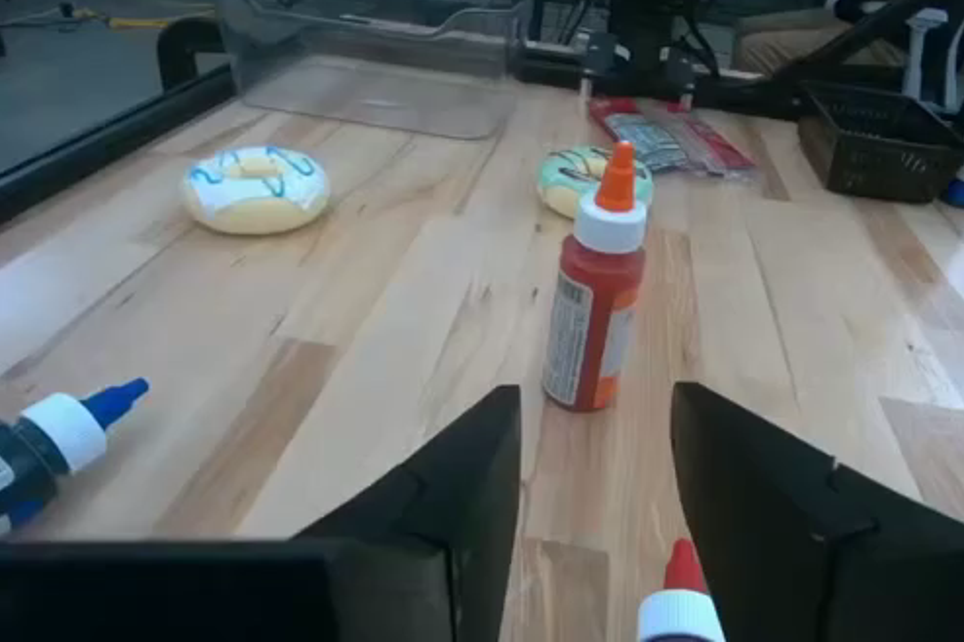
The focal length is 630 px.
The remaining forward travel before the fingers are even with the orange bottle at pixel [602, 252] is 5.4 inches.
